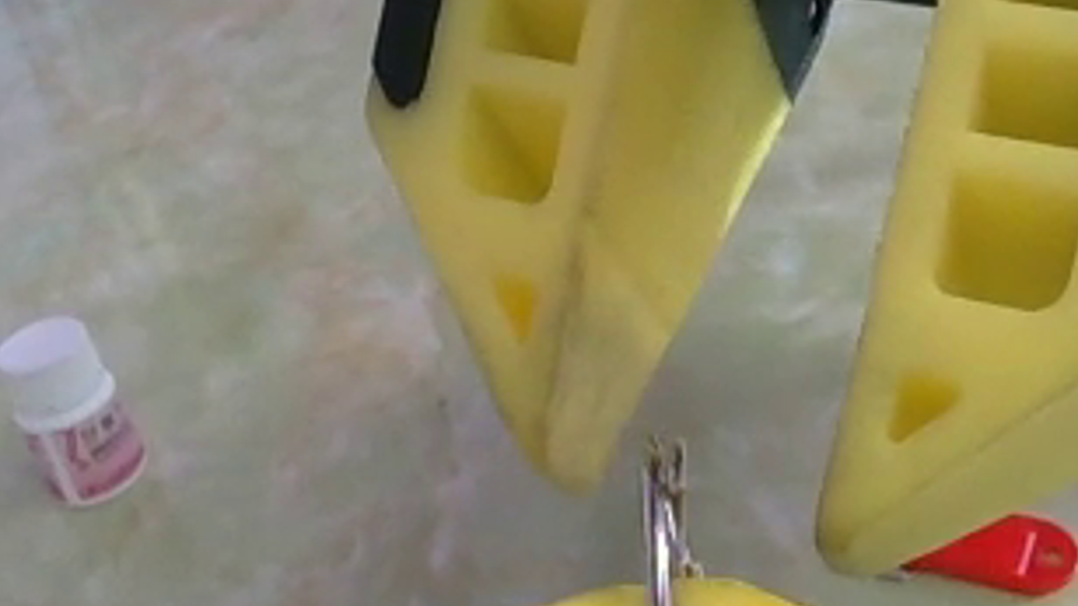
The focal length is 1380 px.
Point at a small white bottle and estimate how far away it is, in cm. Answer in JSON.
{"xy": [89, 446], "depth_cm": 39.6}
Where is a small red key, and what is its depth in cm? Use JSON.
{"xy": [1020, 558], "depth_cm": 32.8}
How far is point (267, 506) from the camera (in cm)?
39.3
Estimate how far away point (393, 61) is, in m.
0.13
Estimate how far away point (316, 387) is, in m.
0.44
